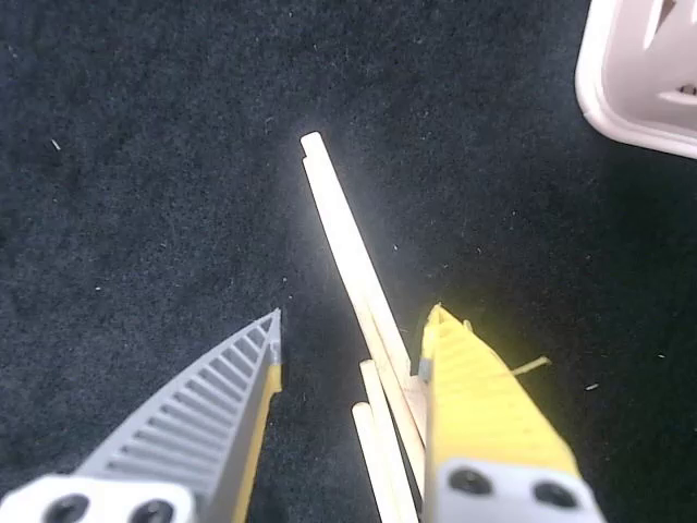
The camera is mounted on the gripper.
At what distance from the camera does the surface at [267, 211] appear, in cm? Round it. 15 cm
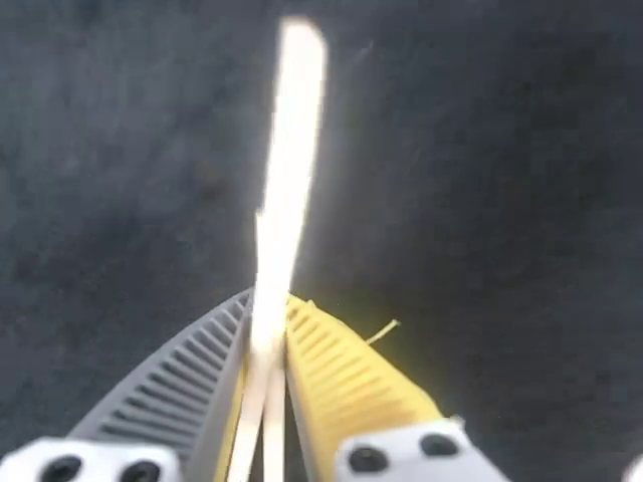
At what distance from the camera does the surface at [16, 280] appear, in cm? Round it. 13 cm
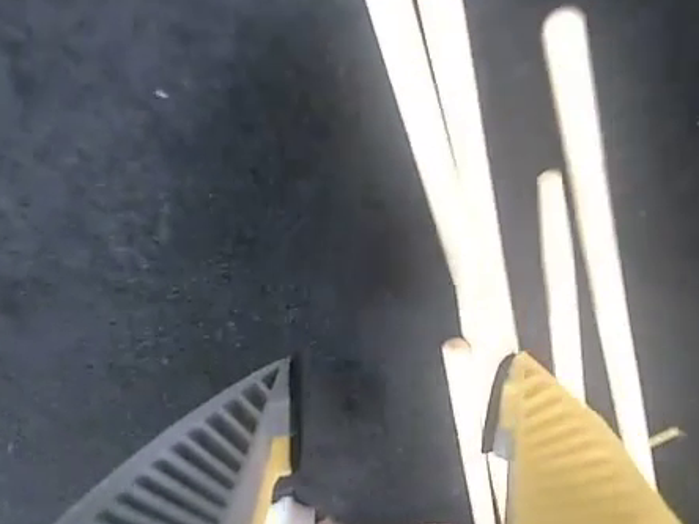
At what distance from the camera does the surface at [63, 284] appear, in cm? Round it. 15 cm
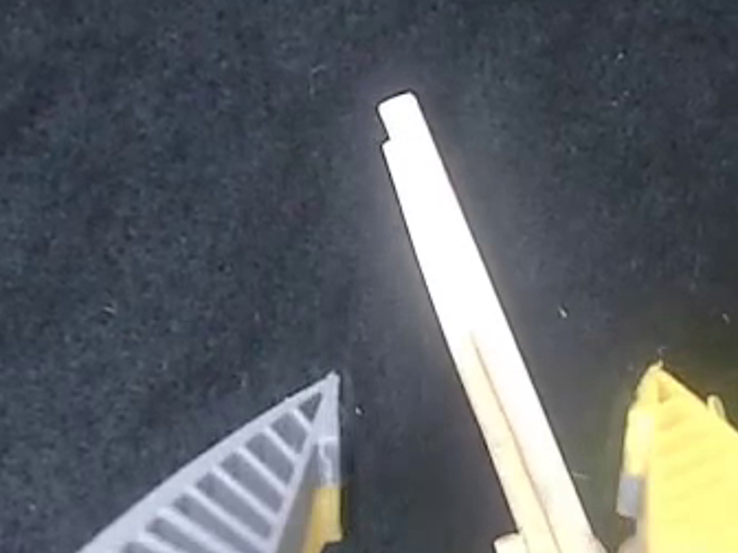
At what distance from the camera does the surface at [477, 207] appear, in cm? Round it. 16 cm
